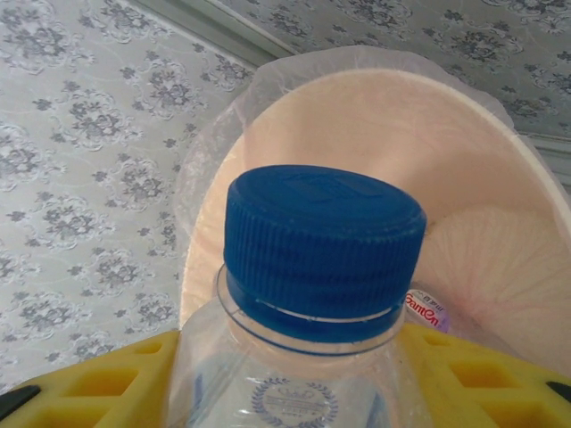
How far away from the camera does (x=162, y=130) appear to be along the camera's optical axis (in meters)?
0.410

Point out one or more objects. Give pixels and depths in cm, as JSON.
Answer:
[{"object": "blue-capped bottle", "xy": [321, 259], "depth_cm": 6.5}]

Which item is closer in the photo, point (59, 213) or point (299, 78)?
point (299, 78)

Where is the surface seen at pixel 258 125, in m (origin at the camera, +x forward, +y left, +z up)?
(0.244, 0.020, 0.062)

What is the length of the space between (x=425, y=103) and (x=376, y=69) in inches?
1.47

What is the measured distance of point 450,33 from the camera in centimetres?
27.0

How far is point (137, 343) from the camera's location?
0.268 feet

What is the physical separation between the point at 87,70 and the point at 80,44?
24 mm

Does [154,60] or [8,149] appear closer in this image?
[8,149]

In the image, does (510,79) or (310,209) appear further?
(510,79)

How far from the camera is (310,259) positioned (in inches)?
2.58

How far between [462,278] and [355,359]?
378 millimetres

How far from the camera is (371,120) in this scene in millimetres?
236

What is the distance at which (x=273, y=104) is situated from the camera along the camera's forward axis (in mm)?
229

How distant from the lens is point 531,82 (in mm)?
300

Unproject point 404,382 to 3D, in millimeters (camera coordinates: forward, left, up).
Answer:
(79, -27, -38)

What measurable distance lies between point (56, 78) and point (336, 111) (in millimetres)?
284

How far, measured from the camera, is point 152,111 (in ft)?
1.301
